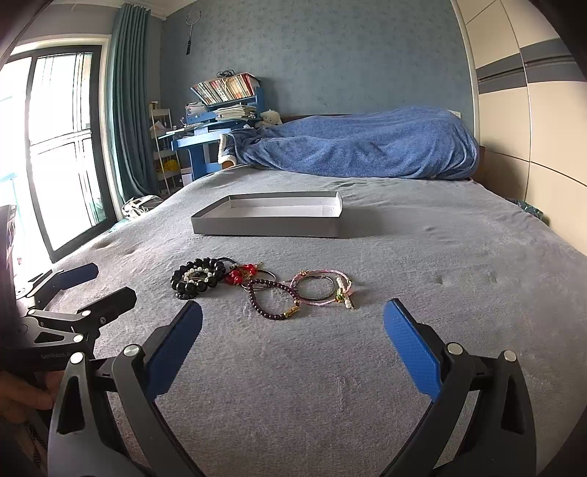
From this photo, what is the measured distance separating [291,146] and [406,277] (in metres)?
1.041

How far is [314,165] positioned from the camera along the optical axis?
1079 millimetres

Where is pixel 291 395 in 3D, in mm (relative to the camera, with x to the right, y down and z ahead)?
(0, 115, 140)

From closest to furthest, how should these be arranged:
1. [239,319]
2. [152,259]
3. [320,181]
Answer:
[239,319]
[152,259]
[320,181]

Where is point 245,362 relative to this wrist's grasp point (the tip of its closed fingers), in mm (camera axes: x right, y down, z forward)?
(-39, 67, 41)

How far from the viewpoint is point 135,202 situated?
5.410 feet

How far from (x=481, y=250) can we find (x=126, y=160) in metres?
2.355

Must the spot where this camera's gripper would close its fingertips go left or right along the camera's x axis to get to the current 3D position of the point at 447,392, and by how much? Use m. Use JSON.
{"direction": "right", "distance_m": 0.046}

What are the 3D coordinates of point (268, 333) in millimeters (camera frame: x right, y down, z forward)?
(-21, 88, 202)

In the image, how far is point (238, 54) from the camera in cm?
155.0

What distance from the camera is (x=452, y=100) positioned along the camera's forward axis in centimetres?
126.7

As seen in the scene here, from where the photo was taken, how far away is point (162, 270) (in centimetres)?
32.2

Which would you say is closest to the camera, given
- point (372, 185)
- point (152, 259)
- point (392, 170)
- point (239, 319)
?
point (239, 319)

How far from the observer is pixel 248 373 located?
159 mm

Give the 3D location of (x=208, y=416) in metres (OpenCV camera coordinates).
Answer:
(-0.061, 0.129, 0.121)

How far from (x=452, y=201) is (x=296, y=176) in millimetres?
666

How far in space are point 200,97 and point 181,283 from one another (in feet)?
6.769

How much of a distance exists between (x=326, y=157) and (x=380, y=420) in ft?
3.584

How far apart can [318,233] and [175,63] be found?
106.32 inches

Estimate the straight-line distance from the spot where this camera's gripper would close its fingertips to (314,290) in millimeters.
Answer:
138

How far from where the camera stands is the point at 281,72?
1.574 metres

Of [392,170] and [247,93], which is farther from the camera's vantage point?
[247,93]

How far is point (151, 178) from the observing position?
1.913m

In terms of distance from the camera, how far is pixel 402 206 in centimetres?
53.0

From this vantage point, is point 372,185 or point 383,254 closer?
point 383,254

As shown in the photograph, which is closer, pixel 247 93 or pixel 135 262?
pixel 135 262

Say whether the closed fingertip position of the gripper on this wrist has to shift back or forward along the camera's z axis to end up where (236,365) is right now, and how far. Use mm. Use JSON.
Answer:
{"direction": "forward", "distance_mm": 38}
